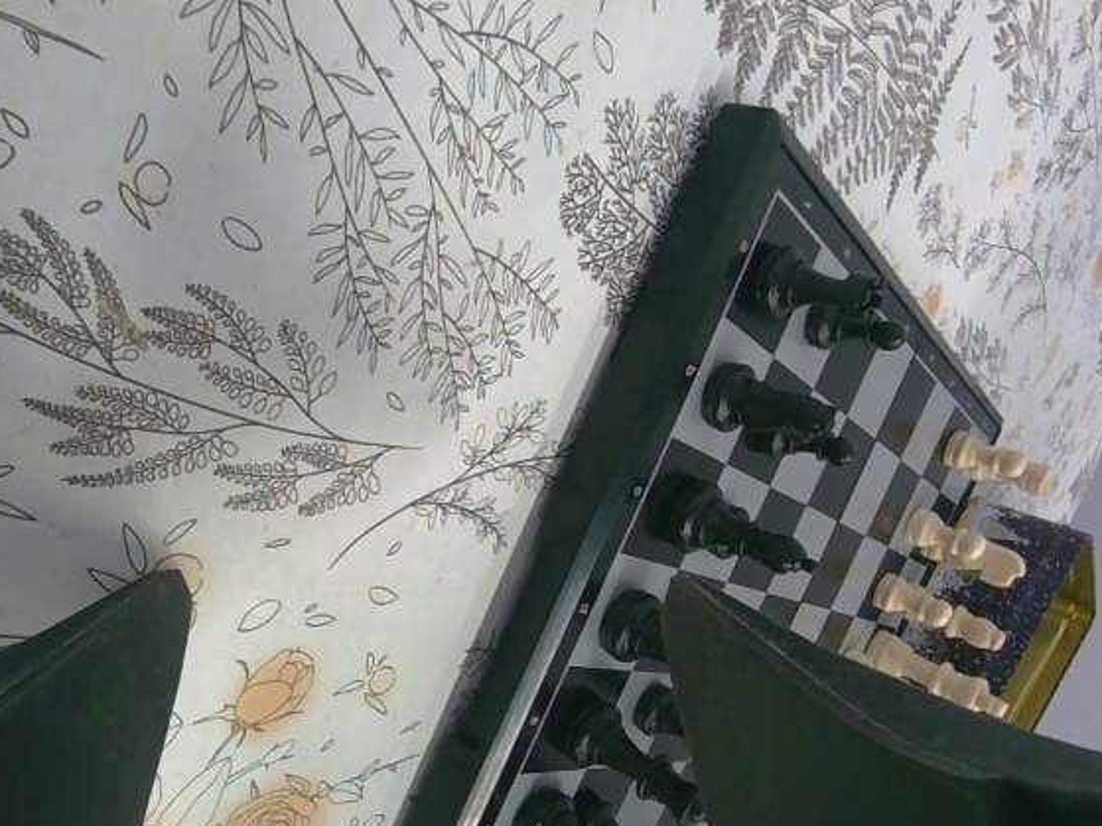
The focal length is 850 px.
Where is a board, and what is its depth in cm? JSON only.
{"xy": [756, 206], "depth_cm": 19.9}
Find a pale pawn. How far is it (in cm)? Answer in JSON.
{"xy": [901, 596], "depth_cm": 35.3}
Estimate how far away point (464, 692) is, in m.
0.22
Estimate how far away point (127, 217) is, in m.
0.12
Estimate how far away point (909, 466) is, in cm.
32.9
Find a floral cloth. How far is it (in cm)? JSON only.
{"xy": [117, 286], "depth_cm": 12.7}
